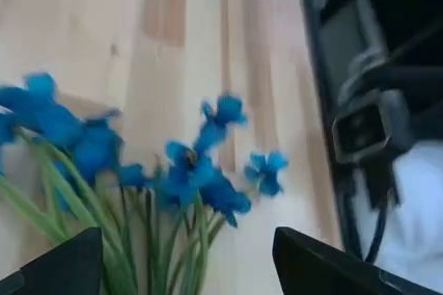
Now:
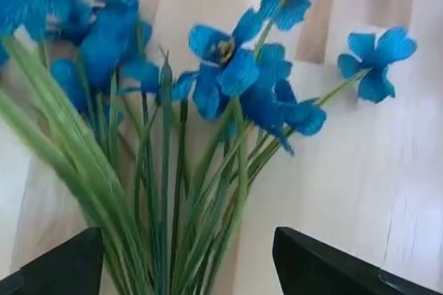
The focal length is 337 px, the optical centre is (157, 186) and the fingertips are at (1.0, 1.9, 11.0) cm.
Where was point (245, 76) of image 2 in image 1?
[207, 172]
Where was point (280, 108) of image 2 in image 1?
[226, 194]
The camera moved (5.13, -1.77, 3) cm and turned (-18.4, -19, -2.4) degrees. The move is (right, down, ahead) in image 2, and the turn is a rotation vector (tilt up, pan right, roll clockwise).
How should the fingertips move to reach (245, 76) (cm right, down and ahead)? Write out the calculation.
In image 1: (207, 172)
Lens distortion: small
Corrected for the turn = (207, 172) rotated by (18.4, 19, 2.4) degrees = (345, 53)
Shift in x = 345 - 245 = 100 px
Pixels from centre = 345 - 157 = 188 px
Depth = (focal length * move right - pixels from centre * move ahead) / shift = (337 * 5.13 - 188 * 3) / 100 = (1728.81 - 564) / 100 = 1164.81 / 100 = 11.6 cm
Right of the camera = (x - centre x) * depth / focal length = (245 - 157) * 11.6 / 337 = 3.0 cm
Down from the camera = (y - centre y) * depth / focal length = (76 - 186) * 11.6 / 337 = -3.8 cm
From the fingertips = (right, down, depth) - fingertips = (3.0, -3.8, 11.6) - (1.0, 1.9, 11.0) = (2.0, -5.7, 0.6) cm
Would closing now pinch that exact spot? no
